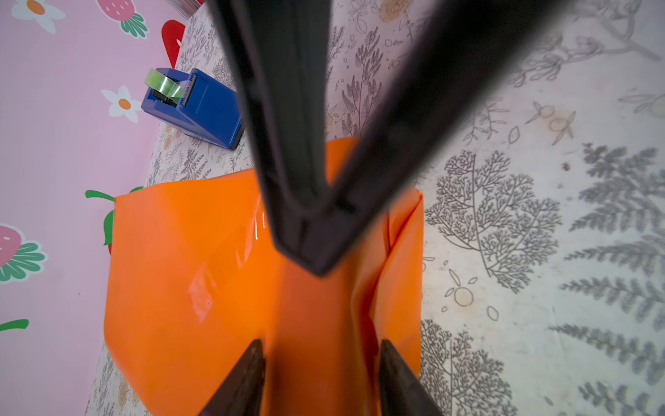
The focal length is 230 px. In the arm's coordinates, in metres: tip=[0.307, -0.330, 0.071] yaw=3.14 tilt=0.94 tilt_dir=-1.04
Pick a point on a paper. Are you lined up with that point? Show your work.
Paper: at (180, 269)
Where the gripper would land if lowered straight down: (320, 353)
Offset right in the picture: about -0.078 m
Offset up in the picture: about 0.034 m
Picture right, in the arm's axes = (cos(yaw), sin(yaw)) = (cos(3.14), sin(3.14)) = (-1.000, 0.002)
Picture up, in the arm's axes = (-sin(yaw), cos(yaw)) = (-0.002, -1.000)
Move = offset right * picture right + offset up * picture up = -0.078 * (-1.000, 0.002) + 0.034 * (-0.002, -1.000) = (0.078, -0.034) m
New position = tip + move = (0.307, -0.330) + (0.078, -0.034) = (0.385, -0.364) m
Length of the move = sqrt(0.078^2 + (-0.034)^2) = 0.085 m
Lined up (within 0.02 m)? 0.085 >= 0.02, so no
